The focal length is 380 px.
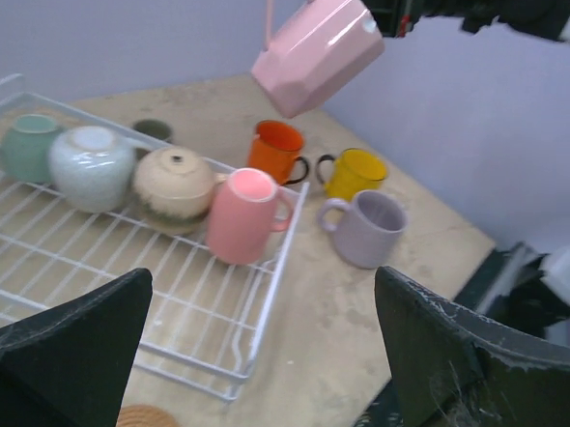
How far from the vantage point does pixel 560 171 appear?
68.0cm

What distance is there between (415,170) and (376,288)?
78.3cm

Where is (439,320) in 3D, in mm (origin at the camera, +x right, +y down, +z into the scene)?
(37, 26, 91)

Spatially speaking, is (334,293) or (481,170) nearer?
(334,293)

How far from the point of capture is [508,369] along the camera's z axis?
6.2 cm

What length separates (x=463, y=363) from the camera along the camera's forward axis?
7.8 cm

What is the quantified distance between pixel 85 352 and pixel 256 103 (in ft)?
2.692

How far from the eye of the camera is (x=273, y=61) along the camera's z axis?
1.094 feet

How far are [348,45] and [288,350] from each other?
0.349 metres

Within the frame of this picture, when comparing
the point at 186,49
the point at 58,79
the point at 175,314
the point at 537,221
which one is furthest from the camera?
the point at 186,49

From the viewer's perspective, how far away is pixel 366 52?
333 mm

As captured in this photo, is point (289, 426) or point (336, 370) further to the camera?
point (336, 370)

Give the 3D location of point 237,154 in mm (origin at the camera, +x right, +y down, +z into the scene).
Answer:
(-90, -112, 710)

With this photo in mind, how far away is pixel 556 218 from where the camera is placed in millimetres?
712

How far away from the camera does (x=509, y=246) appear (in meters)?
0.787

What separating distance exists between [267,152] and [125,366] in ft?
1.708

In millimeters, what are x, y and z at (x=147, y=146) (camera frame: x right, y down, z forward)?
(-178, -87, 483)

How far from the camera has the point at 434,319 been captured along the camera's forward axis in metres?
0.092

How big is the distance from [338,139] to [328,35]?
549 millimetres

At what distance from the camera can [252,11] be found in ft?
2.803

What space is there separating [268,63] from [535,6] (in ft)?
0.855

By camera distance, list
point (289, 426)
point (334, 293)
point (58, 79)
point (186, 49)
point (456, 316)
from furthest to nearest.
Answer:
point (186, 49)
point (58, 79)
point (334, 293)
point (289, 426)
point (456, 316)

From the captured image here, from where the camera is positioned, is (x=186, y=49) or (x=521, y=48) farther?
(x=186, y=49)
